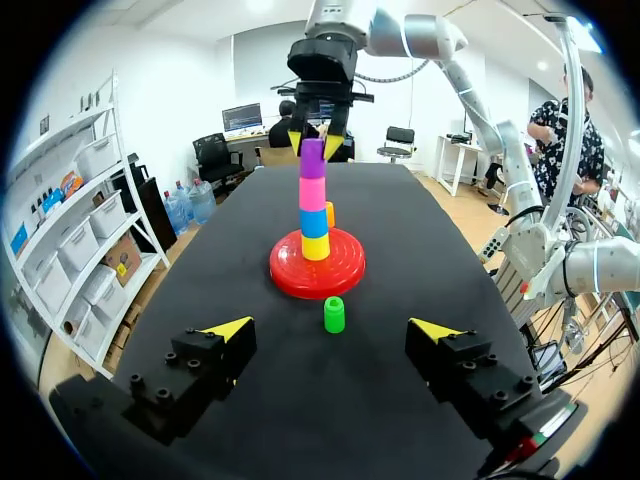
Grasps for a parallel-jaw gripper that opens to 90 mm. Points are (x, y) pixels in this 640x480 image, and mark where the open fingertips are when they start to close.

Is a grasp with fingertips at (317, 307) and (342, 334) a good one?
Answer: Yes

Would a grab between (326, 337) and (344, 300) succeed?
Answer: Yes

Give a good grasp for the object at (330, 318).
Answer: [[317, 318], [351, 318]]

